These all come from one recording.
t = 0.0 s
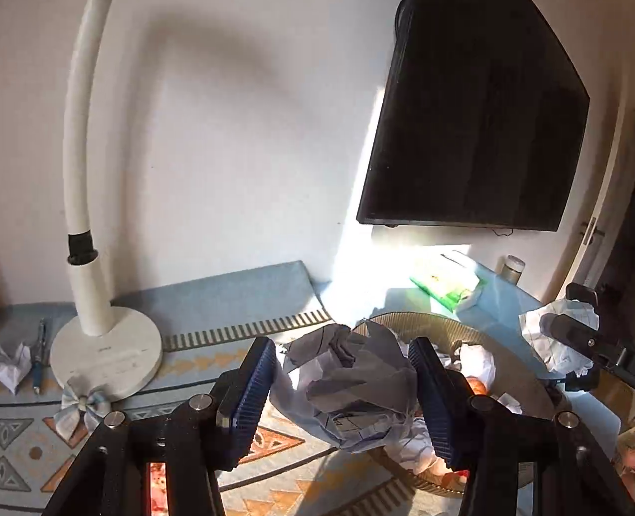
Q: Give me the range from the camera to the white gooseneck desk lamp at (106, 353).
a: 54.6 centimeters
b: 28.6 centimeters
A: b
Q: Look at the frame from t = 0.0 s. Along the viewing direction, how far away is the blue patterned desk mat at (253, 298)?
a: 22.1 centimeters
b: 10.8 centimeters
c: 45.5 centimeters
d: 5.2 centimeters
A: c
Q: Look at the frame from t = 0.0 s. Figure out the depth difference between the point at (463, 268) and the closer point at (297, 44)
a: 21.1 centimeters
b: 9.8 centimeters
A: a
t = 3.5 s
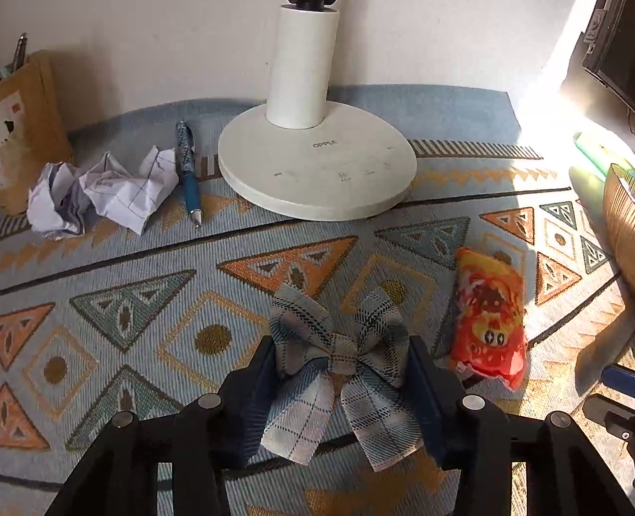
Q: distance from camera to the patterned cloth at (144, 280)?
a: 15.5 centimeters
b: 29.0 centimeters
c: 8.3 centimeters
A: a
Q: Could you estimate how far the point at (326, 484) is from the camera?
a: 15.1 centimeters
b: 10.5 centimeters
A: b
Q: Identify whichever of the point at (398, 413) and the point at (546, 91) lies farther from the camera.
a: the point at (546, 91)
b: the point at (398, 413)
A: a
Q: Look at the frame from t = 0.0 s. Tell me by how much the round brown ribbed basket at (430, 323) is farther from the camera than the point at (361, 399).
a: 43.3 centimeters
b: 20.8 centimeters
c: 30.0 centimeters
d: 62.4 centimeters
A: c
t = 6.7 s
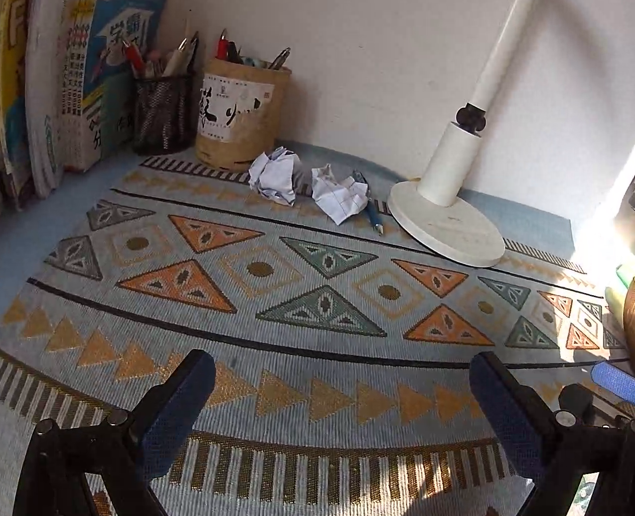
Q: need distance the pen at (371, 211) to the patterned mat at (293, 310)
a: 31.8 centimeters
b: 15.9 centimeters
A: b
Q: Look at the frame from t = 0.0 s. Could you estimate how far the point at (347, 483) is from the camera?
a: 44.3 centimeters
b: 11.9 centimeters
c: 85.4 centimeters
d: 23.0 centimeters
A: d
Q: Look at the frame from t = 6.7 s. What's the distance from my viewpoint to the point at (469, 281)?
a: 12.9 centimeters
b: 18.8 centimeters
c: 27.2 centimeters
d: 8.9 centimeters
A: c
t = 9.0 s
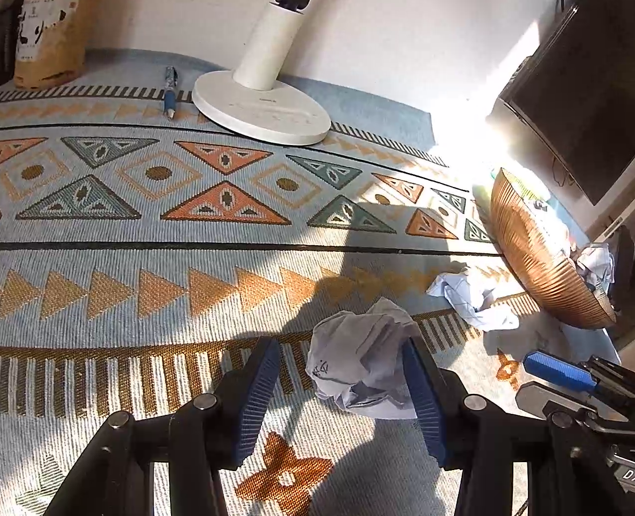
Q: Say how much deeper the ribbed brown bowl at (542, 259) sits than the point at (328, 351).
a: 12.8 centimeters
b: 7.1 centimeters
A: a
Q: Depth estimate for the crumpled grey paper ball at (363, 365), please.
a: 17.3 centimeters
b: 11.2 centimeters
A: b
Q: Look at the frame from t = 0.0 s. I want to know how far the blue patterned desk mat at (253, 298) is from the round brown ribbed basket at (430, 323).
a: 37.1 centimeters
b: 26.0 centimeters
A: b
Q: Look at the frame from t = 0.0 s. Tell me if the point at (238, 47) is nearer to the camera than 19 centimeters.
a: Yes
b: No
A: b
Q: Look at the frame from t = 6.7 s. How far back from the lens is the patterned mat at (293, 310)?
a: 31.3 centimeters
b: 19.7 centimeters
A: b
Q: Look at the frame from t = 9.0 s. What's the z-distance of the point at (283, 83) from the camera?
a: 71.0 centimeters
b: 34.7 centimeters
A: b
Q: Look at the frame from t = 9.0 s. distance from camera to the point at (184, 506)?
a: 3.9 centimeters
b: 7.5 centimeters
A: a
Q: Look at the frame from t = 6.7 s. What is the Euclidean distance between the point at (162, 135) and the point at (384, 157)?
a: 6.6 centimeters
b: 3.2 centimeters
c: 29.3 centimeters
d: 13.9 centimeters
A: c
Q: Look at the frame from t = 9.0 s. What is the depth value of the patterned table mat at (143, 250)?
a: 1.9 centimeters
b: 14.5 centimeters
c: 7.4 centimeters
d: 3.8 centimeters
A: b
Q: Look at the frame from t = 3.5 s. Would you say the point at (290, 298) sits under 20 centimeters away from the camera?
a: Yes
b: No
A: a
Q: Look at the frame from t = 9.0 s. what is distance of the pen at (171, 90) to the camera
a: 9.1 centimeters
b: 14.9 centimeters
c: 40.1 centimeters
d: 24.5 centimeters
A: d
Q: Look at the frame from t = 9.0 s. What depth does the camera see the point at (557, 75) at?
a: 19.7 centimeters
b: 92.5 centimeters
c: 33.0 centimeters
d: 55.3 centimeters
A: c
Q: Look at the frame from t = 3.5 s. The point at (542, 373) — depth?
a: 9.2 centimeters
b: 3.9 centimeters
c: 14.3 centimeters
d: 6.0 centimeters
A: c
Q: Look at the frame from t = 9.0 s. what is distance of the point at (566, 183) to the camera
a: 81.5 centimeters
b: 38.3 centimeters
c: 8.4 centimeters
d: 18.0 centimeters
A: a
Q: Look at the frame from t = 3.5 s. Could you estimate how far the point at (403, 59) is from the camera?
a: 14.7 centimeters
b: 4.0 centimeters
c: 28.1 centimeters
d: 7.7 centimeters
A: c
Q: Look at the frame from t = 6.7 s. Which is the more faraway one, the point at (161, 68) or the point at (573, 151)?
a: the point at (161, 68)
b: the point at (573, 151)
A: b
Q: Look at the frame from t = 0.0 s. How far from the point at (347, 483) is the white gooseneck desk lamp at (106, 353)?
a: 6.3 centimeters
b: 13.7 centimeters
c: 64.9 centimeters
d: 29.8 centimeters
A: d
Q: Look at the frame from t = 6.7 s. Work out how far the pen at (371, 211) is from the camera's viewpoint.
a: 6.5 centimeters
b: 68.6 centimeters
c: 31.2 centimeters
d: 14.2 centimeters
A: c
